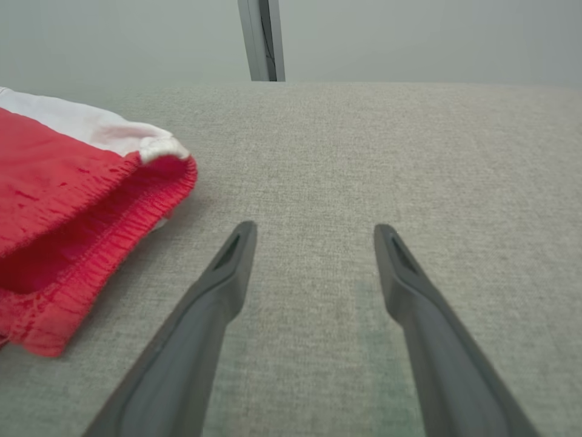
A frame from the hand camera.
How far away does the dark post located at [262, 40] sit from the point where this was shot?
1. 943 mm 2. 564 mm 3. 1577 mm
2
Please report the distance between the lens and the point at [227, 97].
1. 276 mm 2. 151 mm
1
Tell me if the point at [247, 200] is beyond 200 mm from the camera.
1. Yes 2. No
2
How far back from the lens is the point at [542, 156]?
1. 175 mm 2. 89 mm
1
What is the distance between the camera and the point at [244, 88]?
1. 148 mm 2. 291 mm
2
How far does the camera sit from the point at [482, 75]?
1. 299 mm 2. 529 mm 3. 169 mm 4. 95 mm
2
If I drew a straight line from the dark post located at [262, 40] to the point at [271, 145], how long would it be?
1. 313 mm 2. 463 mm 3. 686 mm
2
